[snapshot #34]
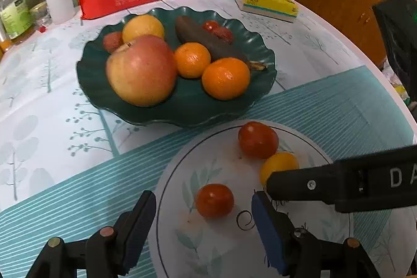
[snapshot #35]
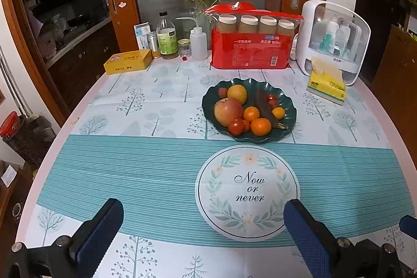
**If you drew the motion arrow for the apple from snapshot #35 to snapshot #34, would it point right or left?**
Left.

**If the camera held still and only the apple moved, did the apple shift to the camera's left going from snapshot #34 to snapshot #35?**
No.

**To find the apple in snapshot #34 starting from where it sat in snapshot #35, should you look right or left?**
Left.

